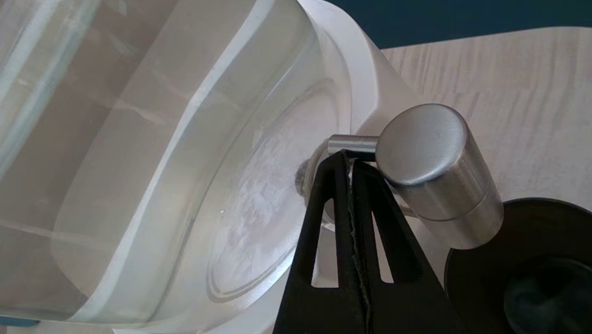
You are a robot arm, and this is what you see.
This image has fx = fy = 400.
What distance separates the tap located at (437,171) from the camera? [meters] 0.091m.
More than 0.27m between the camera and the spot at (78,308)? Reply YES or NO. NO.
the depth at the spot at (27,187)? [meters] 0.113m.
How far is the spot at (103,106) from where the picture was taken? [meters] 0.120m.
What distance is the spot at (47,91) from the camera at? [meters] 0.109m.
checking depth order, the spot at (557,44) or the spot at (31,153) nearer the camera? The spot at (31,153).
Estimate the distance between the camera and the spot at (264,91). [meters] 0.155m.
